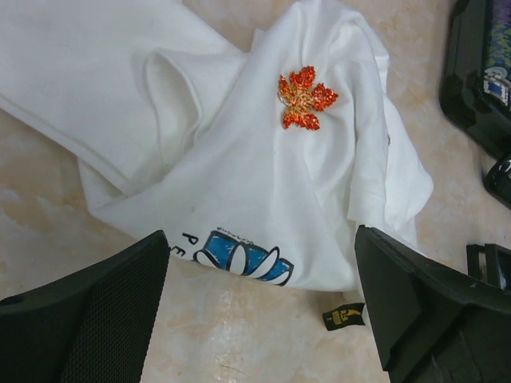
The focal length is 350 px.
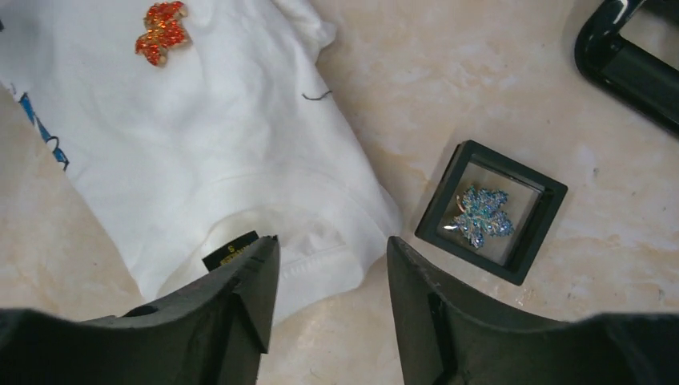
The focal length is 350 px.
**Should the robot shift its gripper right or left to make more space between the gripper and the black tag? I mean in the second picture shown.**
right

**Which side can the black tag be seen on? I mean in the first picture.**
right

